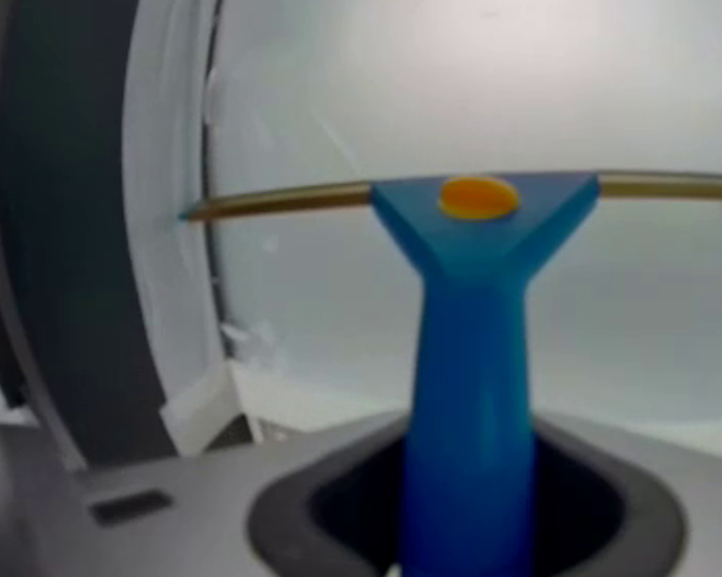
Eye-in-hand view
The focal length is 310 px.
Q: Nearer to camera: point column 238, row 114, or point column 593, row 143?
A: It's point column 593, row 143.
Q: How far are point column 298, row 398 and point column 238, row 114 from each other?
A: Best guess: 187 millimeters.
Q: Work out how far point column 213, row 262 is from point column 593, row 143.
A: Just about 236 millimeters.
